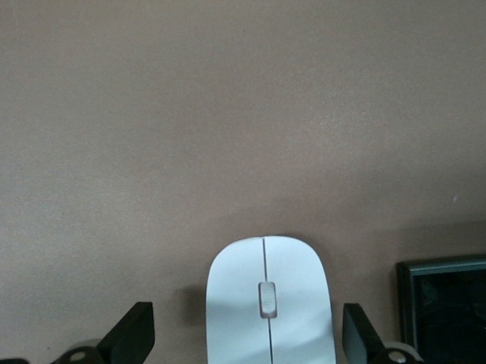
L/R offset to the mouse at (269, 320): right 1.0 cm
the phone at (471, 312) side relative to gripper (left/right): right
